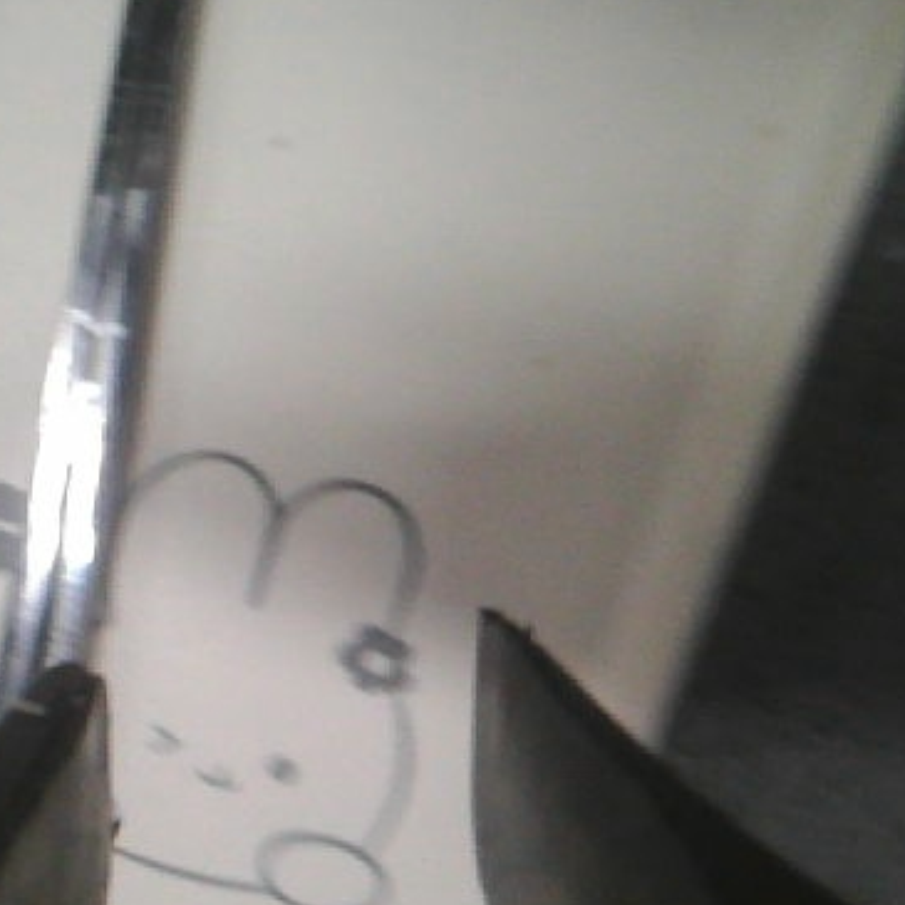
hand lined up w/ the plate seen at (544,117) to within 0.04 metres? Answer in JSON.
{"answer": false}

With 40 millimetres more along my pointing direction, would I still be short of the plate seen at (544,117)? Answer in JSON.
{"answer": true}

